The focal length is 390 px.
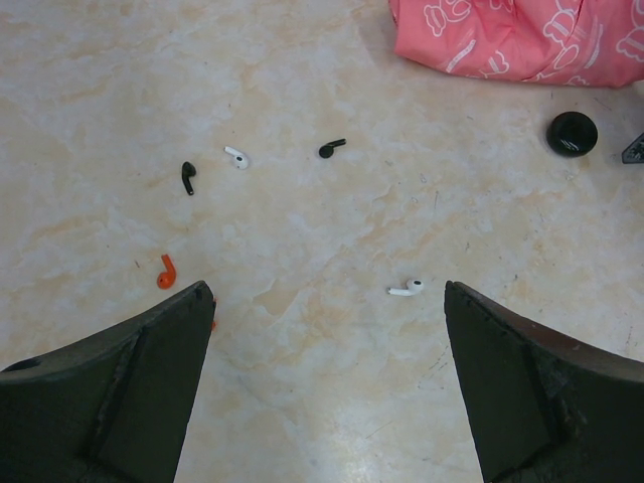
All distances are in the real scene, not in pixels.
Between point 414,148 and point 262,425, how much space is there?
30.2 cm

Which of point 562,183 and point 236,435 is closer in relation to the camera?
point 236,435

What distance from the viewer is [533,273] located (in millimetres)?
377

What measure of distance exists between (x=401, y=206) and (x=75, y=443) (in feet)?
1.148

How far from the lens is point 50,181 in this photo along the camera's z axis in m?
0.385

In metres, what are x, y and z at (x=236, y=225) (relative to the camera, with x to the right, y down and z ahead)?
(-0.087, -0.016, 0.380)

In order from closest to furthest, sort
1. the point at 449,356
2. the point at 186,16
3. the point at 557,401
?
the point at 557,401 < the point at 449,356 < the point at 186,16

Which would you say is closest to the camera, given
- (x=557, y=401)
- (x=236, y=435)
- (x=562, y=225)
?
(x=557, y=401)

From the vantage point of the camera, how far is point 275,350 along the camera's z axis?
35.1cm

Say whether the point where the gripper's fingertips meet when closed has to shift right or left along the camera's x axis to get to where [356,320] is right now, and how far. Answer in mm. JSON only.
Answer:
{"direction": "right", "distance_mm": 26}

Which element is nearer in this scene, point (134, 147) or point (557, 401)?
point (557, 401)

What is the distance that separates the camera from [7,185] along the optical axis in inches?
15.08

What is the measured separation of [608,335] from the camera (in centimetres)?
36.4

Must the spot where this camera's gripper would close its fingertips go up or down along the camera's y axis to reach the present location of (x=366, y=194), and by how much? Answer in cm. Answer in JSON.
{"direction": "up", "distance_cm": 6.6}

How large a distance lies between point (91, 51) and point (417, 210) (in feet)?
1.288

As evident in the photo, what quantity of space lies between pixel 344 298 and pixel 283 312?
0.058 m

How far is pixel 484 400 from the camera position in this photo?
0.111 meters

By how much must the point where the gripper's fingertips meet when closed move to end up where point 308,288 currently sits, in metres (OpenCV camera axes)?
(-0.018, 0.024, 0.217)

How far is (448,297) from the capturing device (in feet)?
0.480

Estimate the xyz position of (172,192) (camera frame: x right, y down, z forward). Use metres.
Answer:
(-0.152, -0.049, 0.386)

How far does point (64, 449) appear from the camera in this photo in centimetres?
6.7

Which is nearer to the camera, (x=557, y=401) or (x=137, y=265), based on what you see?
(x=557, y=401)

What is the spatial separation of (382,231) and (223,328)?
0.571ft

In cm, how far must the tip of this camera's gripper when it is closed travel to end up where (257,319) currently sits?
22.4

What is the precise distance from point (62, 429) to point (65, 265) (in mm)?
360

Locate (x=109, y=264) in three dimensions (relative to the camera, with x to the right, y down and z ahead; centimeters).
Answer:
(-20.5, 2.1, 36.6)

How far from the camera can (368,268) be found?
0.373 metres
